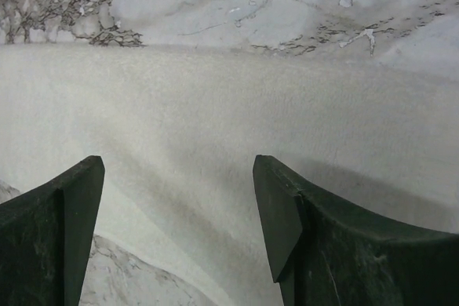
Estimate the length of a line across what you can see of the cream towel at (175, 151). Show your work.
Actual span ≈ 14.5 cm
Edge pixels: (165, 269), (185, 50)
Span in the image = √((185 - 165)² + (269 - 50)²) = 220 px
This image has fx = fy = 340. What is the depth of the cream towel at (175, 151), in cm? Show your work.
Depth = focal length × actual span / span in the image = 340 × 14.5 / 220 = 22.4 cm
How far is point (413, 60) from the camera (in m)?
0.144
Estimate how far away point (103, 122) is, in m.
0.265
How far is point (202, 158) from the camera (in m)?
0.206
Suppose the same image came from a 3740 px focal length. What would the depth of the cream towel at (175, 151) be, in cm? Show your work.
Depth = focal length × actual span / span in the image = 3740 × 14.5 / 220 = 246.5 cm
